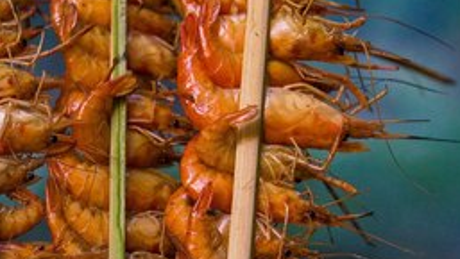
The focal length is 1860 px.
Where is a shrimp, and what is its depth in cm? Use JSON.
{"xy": [278, 108], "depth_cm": 61.4}
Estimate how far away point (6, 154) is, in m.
0.64
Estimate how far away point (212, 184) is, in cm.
61.7
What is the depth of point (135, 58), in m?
0.65
